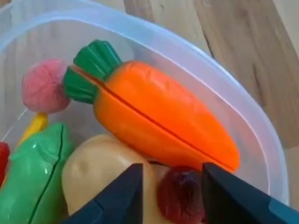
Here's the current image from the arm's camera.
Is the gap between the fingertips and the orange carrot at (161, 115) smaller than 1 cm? No
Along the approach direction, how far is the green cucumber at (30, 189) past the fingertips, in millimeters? 6 mm
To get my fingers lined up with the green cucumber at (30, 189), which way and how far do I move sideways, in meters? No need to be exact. 0.06 m left
